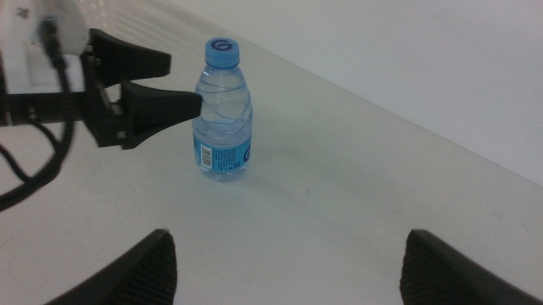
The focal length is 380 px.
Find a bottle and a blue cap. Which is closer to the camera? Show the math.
Bottle: pixel (223, 125), depth ~ 38.7 cm
Blue cap: pixel (221, 47), depth ~ 34.7 cm
Compare the depths: 34.7 < 38.7
Answer: blue cap
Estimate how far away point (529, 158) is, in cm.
50.2
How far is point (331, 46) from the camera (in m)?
0.593
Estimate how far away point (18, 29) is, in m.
0.244
